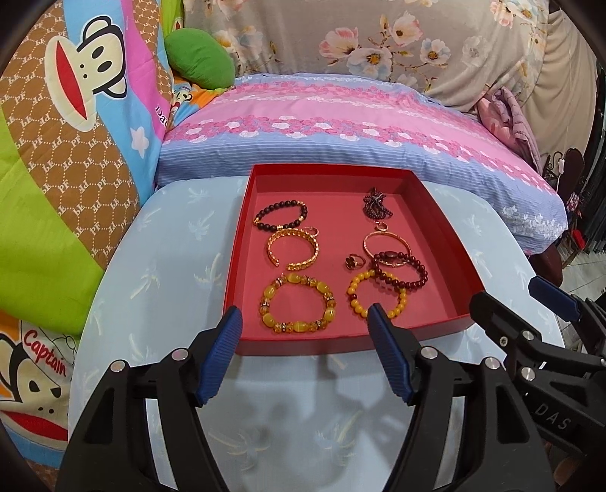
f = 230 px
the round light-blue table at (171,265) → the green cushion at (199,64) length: 736 mm.
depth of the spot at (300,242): 276 mm.
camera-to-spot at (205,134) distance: 410 mm.
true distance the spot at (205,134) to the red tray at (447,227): 460 mm.
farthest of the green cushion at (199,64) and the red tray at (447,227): The green cushion.
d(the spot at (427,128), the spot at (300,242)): 565 mm.
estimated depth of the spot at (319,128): 443 mm.
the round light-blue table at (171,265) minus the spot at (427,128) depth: -299 mm.
